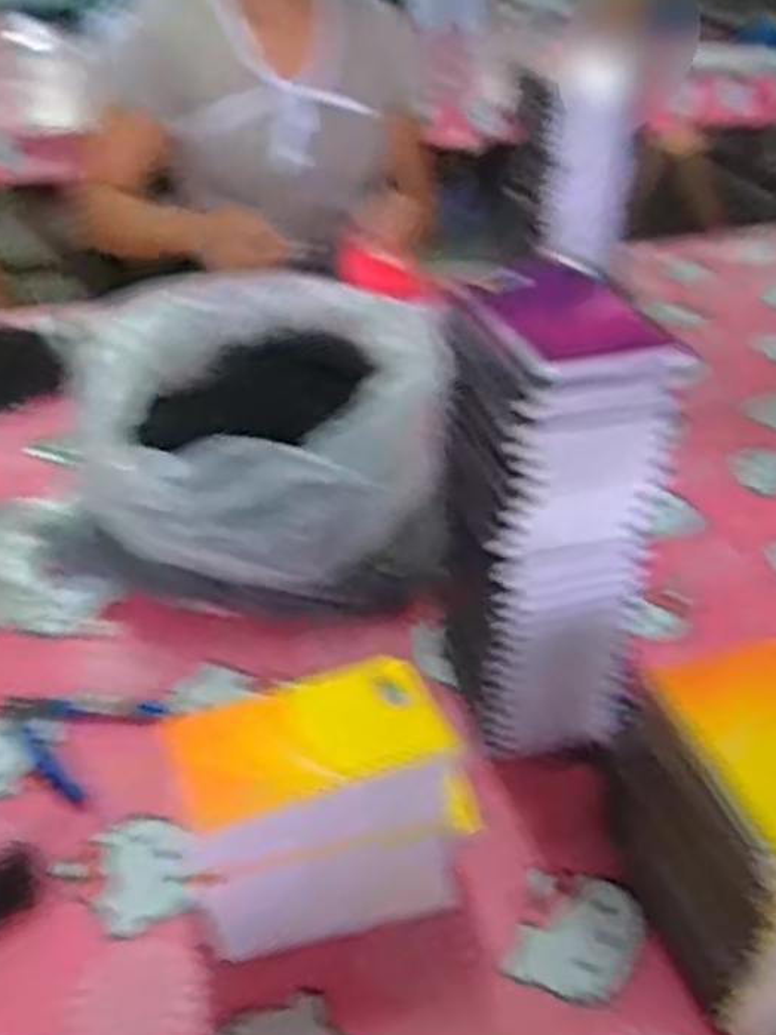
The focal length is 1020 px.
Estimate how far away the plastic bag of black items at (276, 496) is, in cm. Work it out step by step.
Opposite edges: (74, 442), (446, 442)
Physical span ≈ 31.1 cm
Span in the image = 446 - 74 = 372 px
Depth = focal length · physical span / span in the image = 1020 · 31.1 / 372 = 85.3 cm
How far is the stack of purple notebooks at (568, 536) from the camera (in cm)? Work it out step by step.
Opposite edges: (553, 261), (550, 752)
Physical span ≈ 30.2 cm
Span in the image = √((553 - 550)² + (752 - 261)²) = 491 px
Depth = focal length · physical span / span in the image = 1020 · 30.2 / 491 = 62.7 cm
